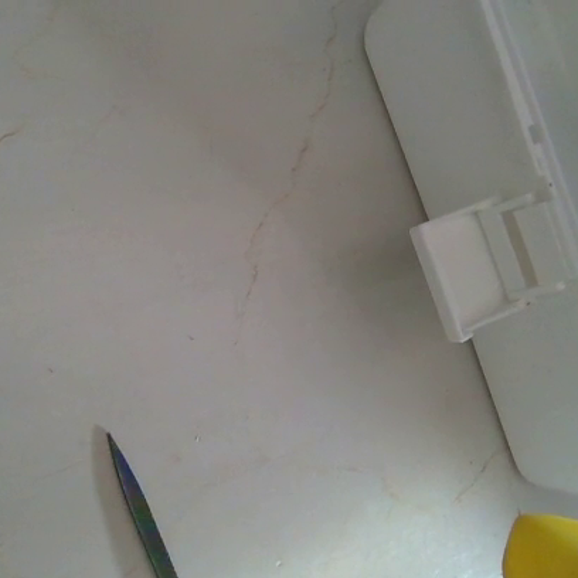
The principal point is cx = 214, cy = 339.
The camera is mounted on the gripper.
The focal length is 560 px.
In centimeters, what is the displacement from the camera's optical center to the white latch? Use the axes x right, y down, z forward.
Answer:
[11.2, -3.4, 22.6]
Using a camera-centered coordinate system with x right, y down, z forward, where is the thin dark metal blade, in centimeters?
Answer:
[-2.6, 7.1, 20.9]
